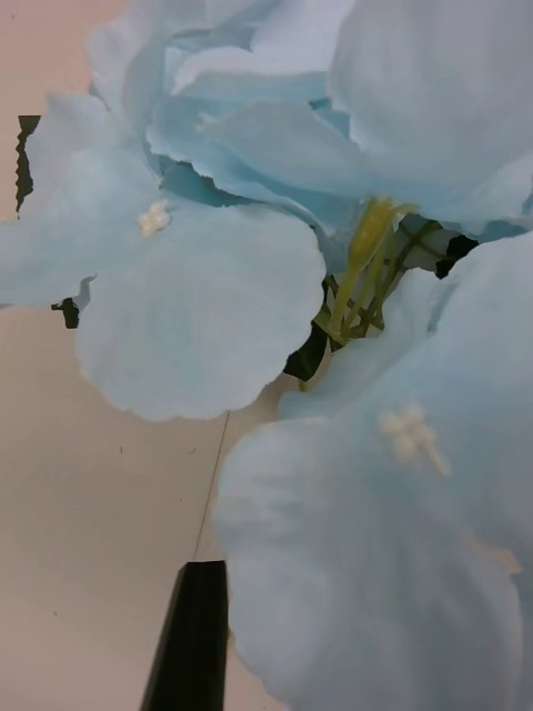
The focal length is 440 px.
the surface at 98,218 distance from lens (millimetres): 75
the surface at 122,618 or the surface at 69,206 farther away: surface at 122,618
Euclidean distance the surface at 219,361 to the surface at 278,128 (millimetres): 34
